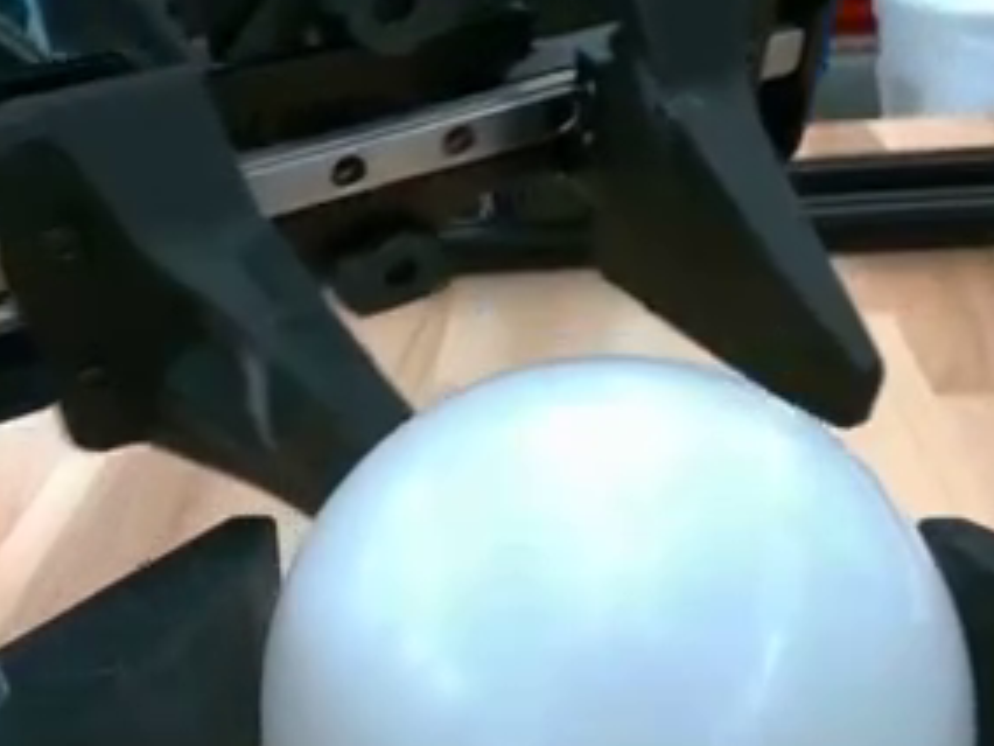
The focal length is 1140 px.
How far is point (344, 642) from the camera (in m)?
0.087
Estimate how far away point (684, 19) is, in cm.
18.4
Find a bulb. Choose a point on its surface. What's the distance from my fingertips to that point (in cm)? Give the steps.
Where the fingertips would meet: pixel (598, 552), depth ≈ 10.9 cm
Bulb: pixel (621, 737), depth ≈ 8.0 cm
Ahead = object depth − fingertip depth = 8.0 − 10.9 = -2.9 cm
Right of the fingertips ≈ -0.1 cm
Down from the fingertips ≈ 0.8 cm
Straight-line distance = √(ahead² + right² + down²) = √((-2.9)² + (-0.1)² + 0.8²) = 3.0 cm
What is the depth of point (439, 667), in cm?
8.4
